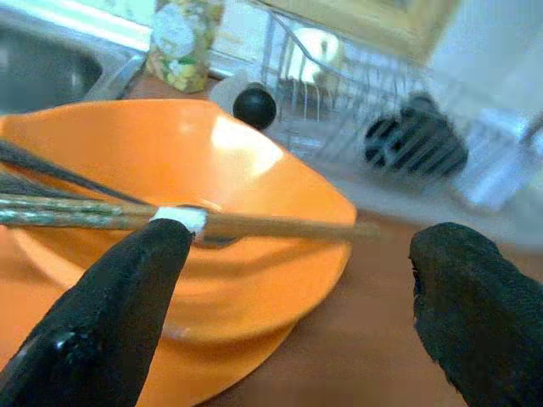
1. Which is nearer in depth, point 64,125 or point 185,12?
Point 64,125
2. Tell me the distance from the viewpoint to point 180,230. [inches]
Around 3.8 inches
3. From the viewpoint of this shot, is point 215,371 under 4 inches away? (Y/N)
N
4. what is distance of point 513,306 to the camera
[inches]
Around 2.5 inches
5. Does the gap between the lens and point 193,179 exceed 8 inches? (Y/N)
Y
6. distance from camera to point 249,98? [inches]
Around 14.4 inches
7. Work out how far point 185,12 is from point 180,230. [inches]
Around 15.7 inches
